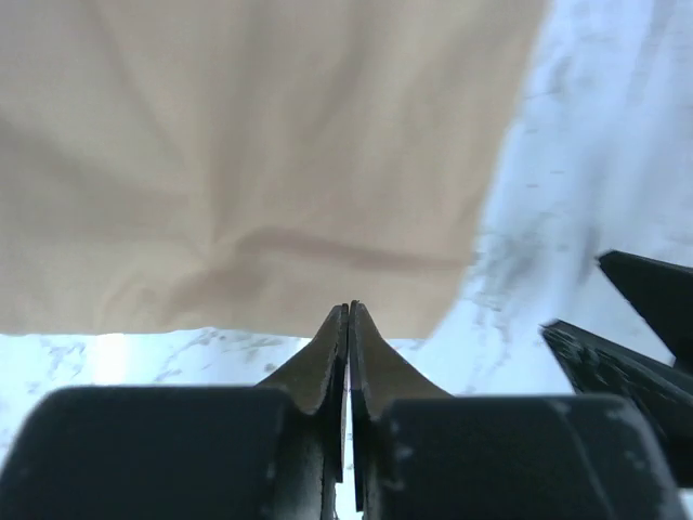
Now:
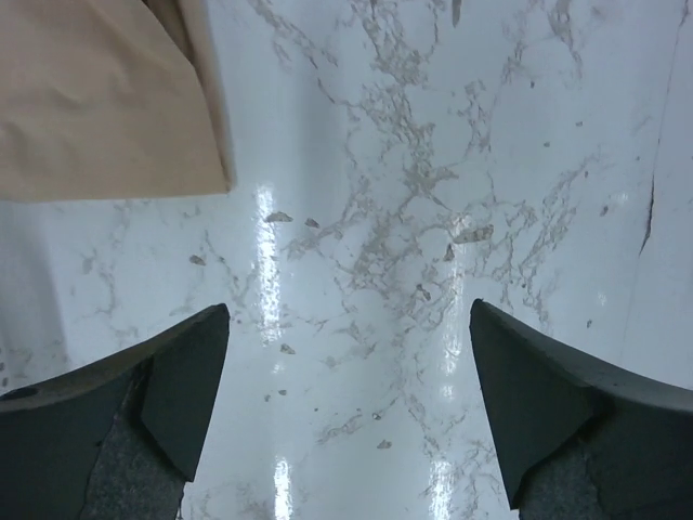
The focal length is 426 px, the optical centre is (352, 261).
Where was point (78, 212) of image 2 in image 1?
[22, 188]
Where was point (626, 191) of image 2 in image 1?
[575, 234]
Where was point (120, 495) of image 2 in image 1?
on the gripper
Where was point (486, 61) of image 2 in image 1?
[497, 104]
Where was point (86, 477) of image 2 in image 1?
on the gripper
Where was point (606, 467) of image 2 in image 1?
on the gripper
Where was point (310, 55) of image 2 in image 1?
[347, 60]
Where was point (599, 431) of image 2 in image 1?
on the gripper
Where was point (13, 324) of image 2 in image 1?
out of view
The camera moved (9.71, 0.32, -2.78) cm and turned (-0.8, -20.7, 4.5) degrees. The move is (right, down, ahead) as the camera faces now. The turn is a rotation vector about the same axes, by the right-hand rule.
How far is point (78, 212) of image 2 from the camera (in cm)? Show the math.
Same point in image 1: (22, 188)
Lens distortion: small
Without the rotation = (22, 188) rotated by (0.8, 20.7, -4.5) degrees = (217, 211)
Shift in x = 217 - 78 = 139 px
Pixels from centre = 217 - 352 = -135 px
Depth = (focal length × move right - pixels from centre × move ahead) / shift = (426 × 9.71 - (-135) × (-2.78)) / 139 = (4136.46 - 375.3) / 139 = 3761.16 / 139 = 27.1 cm
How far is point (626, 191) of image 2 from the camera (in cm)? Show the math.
Same point in image 1: (575, 234)
Lens distortion: small
Without the rotation = (575, 234) rotated by (0.8, 20.7, -4.5) degrees = (826, 187)
Shift in x = 826 - 626 = 200 px
Pixels from centre = 826 - 352 = 474 px
Depth = (focal length × move right - pixels from centre × move ahead) / shift = (426 × 9.71 - 474 × (-2.78)) / 200 = (4136.46 - (-1317.72)) / 200 = 5454.18 / 200 = 27.3 cm
